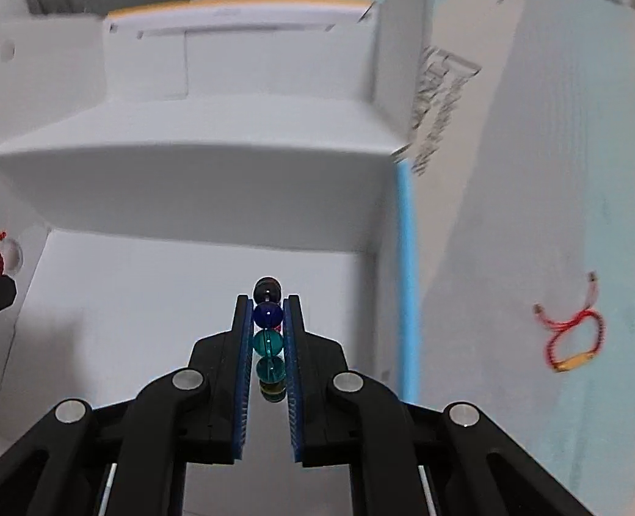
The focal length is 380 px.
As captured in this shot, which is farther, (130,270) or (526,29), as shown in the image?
(526,29)

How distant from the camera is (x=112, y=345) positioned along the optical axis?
0.271 metres

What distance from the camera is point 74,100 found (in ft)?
1.090

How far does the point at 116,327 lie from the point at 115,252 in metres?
0.074

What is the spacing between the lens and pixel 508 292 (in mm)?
293

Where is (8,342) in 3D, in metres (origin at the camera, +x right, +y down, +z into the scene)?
(-0.287, 0.091, 0.262)

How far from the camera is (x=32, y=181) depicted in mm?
246

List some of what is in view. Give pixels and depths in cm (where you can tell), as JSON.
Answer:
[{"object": "gold bar", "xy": [575, 363], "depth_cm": 25.7}, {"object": "multicoloured bead bracelet", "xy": [269, 342]}]

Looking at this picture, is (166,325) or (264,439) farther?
(166,325)

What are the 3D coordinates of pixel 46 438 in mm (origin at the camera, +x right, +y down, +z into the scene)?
(-47, 35, 50)

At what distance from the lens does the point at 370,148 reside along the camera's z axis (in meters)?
0.207

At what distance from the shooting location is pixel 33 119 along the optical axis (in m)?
0.270

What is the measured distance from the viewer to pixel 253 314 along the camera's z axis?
11.4 centimetres

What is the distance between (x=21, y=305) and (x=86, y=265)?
0.280 ft

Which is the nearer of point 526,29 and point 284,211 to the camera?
point 284,211

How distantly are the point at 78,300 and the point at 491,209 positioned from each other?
39.4cm

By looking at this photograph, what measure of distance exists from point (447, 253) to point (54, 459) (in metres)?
0.309

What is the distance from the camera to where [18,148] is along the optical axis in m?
0.215
